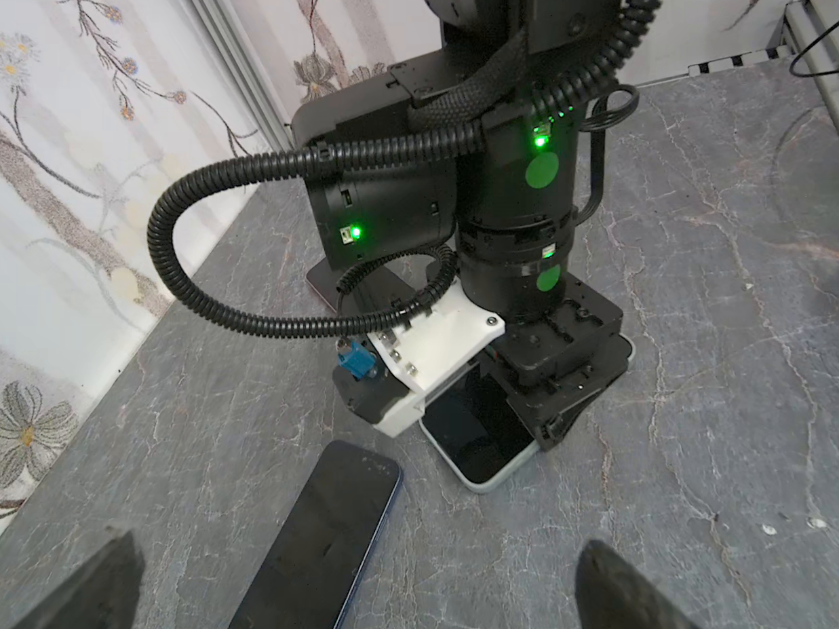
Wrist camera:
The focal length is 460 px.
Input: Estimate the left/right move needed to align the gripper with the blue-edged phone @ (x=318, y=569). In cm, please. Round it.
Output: 2 to the left
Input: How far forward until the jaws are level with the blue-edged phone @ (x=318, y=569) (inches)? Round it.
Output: 5
